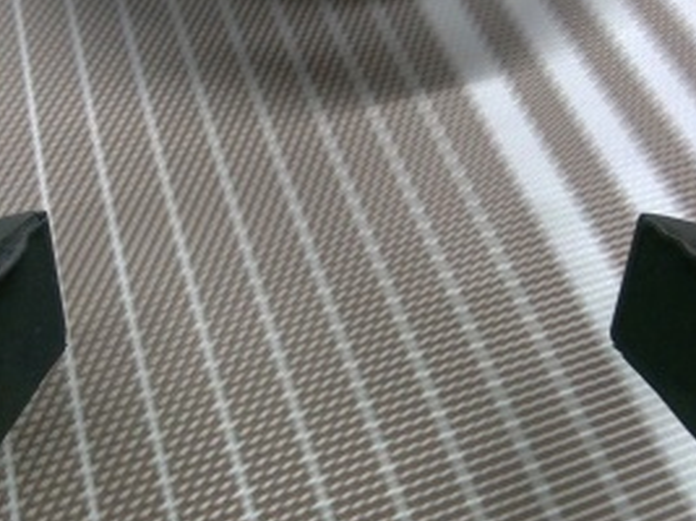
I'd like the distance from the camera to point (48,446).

98 millimeters

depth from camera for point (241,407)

105 millimeters

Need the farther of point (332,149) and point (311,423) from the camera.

Point (332,149)

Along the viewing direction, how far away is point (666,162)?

138 millimeters

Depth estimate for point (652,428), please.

113 millimeters

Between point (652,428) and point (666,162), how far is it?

63 millimeters

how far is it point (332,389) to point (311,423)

7 millimeters

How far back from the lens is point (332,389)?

108 millimeters

